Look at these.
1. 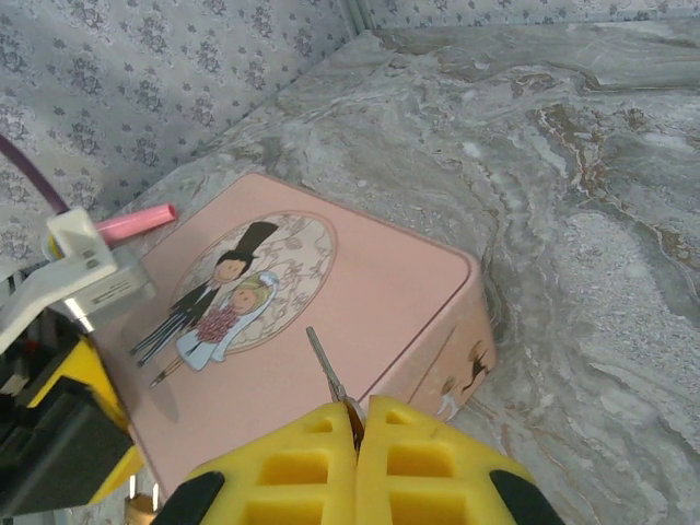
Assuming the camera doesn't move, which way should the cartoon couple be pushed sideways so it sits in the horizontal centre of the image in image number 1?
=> right
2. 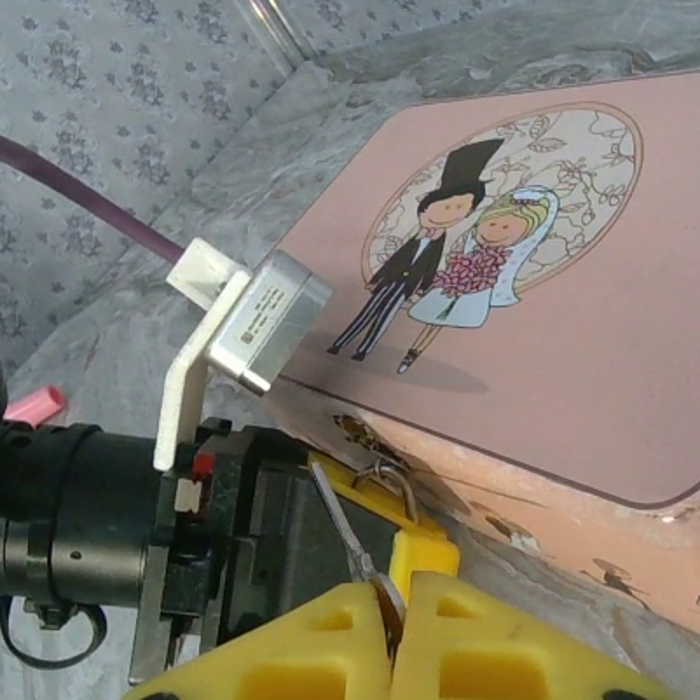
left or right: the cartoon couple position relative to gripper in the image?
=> right
